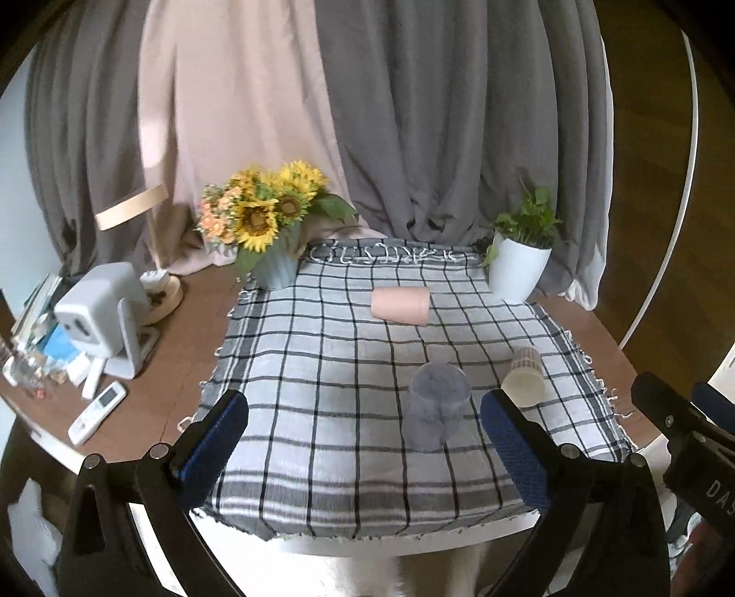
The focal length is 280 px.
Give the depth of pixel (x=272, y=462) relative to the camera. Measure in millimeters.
317

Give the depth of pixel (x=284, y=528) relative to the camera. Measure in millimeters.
263

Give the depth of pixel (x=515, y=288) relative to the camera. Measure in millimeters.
574

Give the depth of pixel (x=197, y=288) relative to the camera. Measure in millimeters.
634

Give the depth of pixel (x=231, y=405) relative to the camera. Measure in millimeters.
93

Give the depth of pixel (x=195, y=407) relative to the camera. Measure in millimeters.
373

